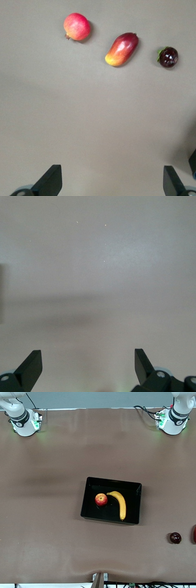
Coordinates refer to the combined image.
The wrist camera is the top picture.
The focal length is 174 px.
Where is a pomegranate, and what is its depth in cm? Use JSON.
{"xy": [76, 26], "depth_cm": 52.1}
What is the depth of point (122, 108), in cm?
60.0
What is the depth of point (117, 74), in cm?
58.8
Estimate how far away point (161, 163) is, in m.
0.60
